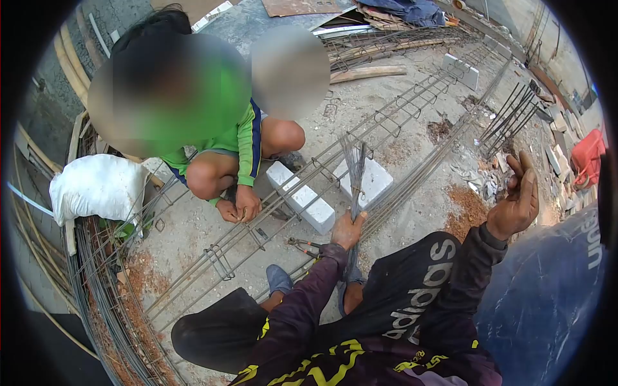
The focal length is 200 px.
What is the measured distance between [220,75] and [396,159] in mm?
860

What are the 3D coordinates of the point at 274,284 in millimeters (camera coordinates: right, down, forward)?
(-148, 342, 724)

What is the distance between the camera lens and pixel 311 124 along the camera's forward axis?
3.620ft

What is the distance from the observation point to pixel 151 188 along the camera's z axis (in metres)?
1.110

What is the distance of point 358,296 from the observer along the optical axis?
58.6 centimetres

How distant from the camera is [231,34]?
1.112 metres

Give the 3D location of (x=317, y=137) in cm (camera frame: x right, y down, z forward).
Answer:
(3.3, -33.6, 106.4)

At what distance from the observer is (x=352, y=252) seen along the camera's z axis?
50.8cm

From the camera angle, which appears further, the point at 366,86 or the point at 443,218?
the point at 366,86

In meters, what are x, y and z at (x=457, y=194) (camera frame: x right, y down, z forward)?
(0.695, -0.016, 0.760)

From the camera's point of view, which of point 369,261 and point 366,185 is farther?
point 366,185

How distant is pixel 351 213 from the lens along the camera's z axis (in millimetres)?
520

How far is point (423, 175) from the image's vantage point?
33.38 inches

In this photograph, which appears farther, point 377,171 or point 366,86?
point 366,86

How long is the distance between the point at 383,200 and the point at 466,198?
1.443 ft

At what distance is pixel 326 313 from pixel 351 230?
1.235ft

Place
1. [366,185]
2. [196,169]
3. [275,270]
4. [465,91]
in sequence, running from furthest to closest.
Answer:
[465,91] > [366,185] > [275,270] > [196,169]

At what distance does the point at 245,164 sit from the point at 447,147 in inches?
41.33

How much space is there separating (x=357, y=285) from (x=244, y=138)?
63.7 cm

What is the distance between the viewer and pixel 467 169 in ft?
2.961

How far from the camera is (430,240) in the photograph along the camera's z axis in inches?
13.32

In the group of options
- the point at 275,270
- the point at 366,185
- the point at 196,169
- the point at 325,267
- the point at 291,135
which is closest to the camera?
the point at 325,267

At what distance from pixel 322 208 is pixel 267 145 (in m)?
0.293
